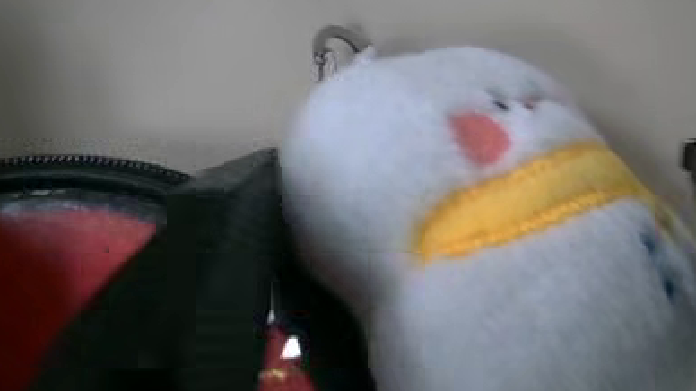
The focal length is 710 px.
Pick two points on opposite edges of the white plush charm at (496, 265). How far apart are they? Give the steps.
Real span ≈ 4.2 cm
Opposite edges: (369, 337), (640, 184)
Span in the image = √((640 − 369)² + (337 − 184)²) = 311 px
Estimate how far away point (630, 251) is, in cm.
8.7
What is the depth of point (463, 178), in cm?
9.3
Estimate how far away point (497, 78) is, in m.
0.11
